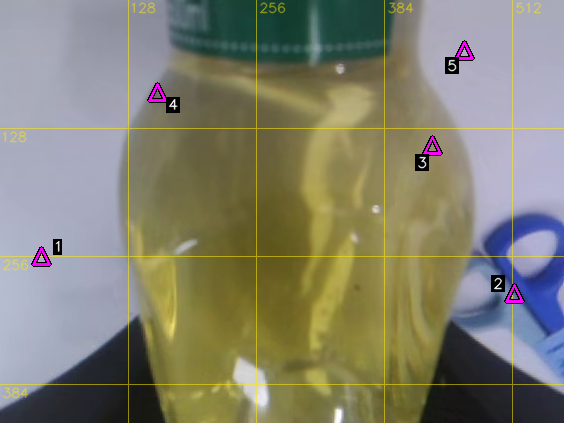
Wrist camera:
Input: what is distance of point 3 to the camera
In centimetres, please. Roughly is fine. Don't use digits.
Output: twelve centimetres
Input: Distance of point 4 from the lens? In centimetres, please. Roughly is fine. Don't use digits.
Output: eleven centimetres
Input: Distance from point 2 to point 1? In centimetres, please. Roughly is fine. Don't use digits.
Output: fifteen centimetres
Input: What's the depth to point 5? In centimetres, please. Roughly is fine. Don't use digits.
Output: eleven centimetres
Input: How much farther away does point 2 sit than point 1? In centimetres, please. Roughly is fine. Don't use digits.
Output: two centimetres
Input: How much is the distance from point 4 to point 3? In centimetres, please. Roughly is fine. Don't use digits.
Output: seven centimetres
